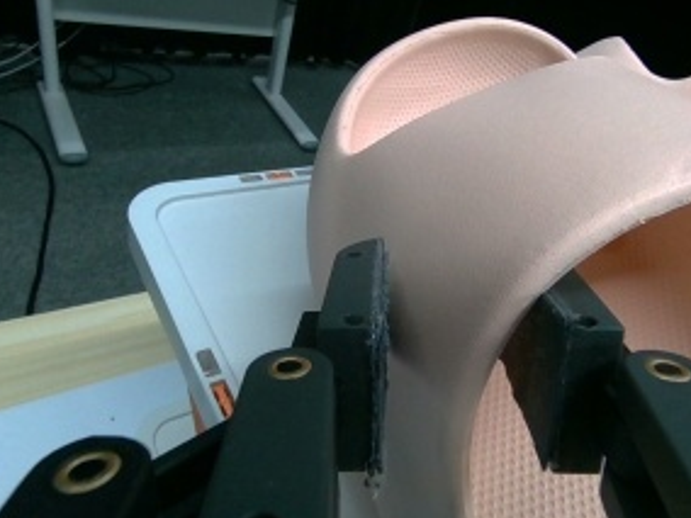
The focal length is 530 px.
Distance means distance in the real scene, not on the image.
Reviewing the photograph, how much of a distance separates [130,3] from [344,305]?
1.94 meters

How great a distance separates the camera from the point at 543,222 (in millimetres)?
82

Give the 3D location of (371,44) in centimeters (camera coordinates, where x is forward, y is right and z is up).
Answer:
(247.9, 12.5, 101.3)

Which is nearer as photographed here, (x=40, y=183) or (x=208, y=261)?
(x=208, y=261)

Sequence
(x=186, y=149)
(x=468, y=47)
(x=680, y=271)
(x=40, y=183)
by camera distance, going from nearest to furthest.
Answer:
(x=680, y=271)
(x=468, y=47)
(x=40, y=183)
(x=186, y=149)

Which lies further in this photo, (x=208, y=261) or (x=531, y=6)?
(x=531, y=6)

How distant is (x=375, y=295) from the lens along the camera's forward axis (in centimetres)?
8.7

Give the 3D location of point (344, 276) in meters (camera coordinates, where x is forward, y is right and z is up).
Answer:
(0.092, 0.000, -0.003)

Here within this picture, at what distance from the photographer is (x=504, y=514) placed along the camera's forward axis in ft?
0.41

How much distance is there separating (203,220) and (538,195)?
15.1 centimetres

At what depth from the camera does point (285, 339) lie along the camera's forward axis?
175 millimetres

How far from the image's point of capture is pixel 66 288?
1.25m

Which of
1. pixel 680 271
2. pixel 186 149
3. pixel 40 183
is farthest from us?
pixel 186 149

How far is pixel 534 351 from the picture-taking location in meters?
0.08

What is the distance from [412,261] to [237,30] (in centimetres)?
203.2

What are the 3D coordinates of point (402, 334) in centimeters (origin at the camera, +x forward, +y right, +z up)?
(9.7, 1.1, -1.4)

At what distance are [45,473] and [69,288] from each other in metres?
1.33

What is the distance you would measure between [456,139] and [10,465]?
298mm

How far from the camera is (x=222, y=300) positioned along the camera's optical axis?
0.18m

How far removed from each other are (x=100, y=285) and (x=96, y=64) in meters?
1.10

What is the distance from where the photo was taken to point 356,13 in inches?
91.71

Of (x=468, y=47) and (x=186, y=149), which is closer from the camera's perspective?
(x=468, y=47)

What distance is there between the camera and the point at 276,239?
210mm
